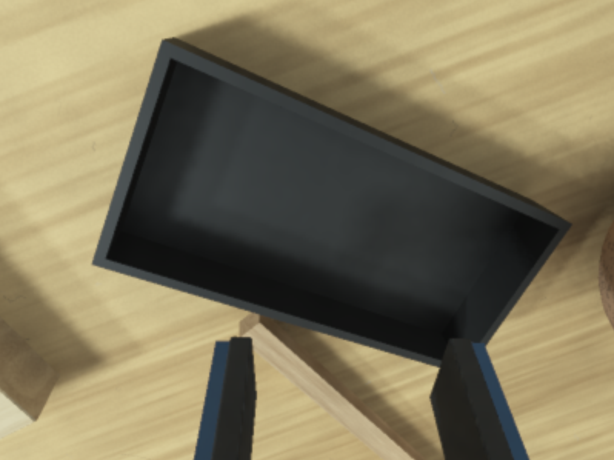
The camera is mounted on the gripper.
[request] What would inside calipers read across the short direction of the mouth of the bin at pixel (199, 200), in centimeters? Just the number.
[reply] 6
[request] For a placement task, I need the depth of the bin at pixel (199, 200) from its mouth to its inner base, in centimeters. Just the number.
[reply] 2
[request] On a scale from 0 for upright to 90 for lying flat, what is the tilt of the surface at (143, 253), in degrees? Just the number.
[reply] 0
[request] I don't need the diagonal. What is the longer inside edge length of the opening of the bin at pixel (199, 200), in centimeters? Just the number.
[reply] 13
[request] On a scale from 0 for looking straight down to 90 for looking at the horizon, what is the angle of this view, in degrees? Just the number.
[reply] 26
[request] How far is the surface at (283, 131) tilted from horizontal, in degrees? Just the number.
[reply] 0
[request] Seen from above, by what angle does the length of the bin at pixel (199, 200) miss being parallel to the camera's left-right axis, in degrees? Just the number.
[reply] 25
